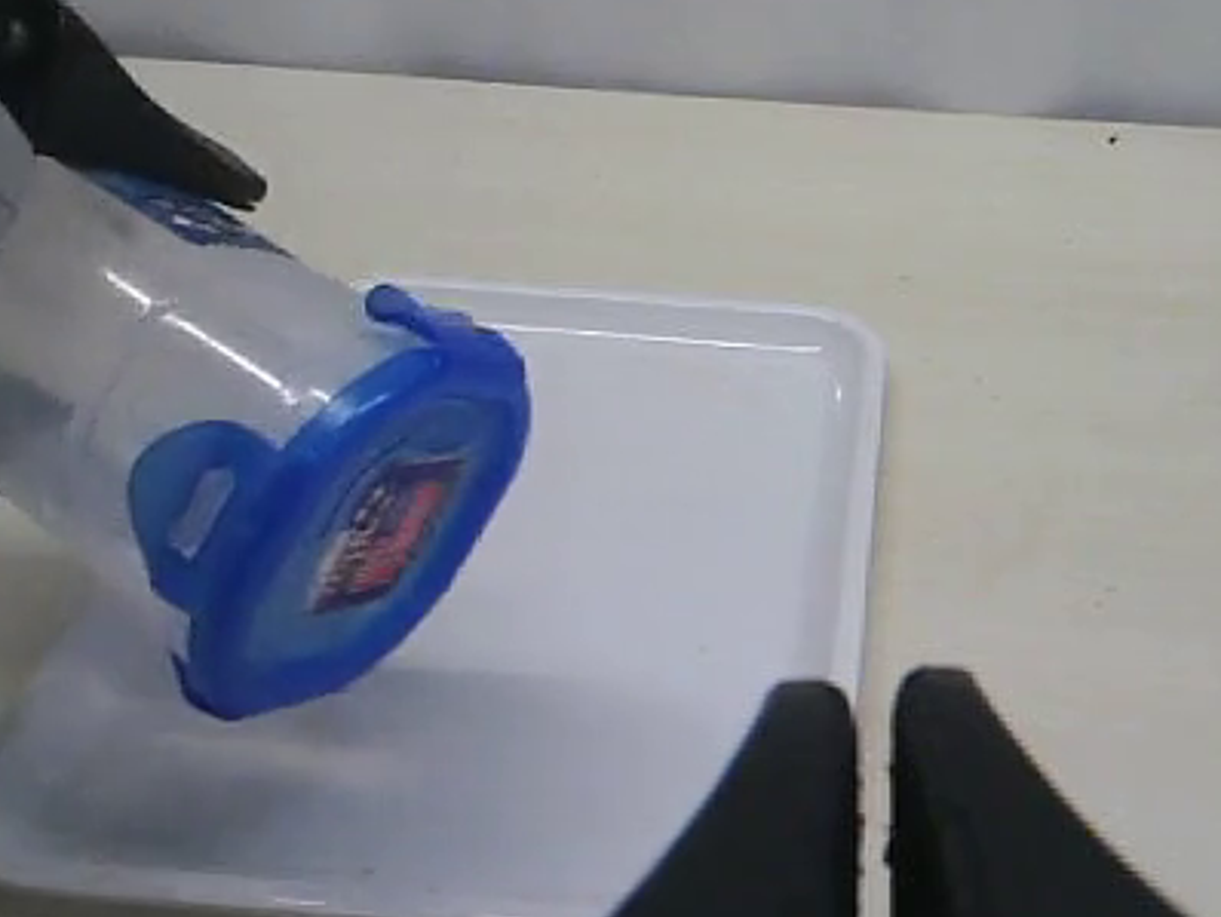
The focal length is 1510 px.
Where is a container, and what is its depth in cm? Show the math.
Location: (280, 449)
Endpoints: (137, 599), (303, 268)
Size in the image = √((303 − 137)² + (599 − 268)²) = 370 px
Physical size ≈ 6.6 cm
Distance = focal length × physical size ÷ size in the image = 1510 × 6.6 ÷ 370 = 26.9 cm
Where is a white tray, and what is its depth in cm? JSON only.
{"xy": [464, 808], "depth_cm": 36.6}
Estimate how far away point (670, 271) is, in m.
0.583
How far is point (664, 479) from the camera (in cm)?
47.5
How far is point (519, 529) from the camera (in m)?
0.452
